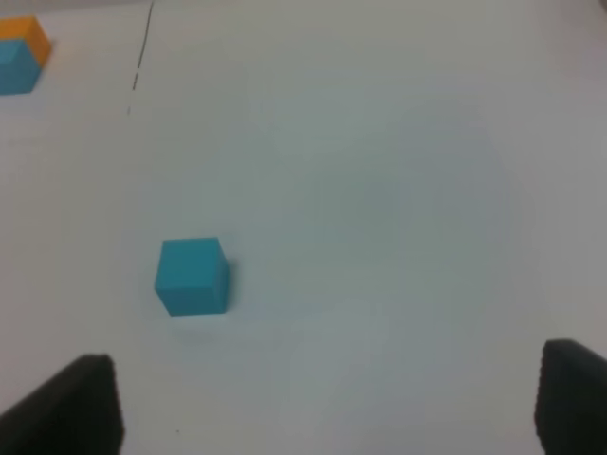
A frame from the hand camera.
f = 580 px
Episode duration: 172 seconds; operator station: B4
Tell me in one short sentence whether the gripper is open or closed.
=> The gripper is open.
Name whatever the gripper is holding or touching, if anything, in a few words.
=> Nothing that can be seen.
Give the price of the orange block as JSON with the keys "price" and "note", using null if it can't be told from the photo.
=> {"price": null, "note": "The photo doesn't show what the block cost."}
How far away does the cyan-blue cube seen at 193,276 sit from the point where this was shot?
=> 0.394 meters
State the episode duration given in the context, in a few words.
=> 172 seconds
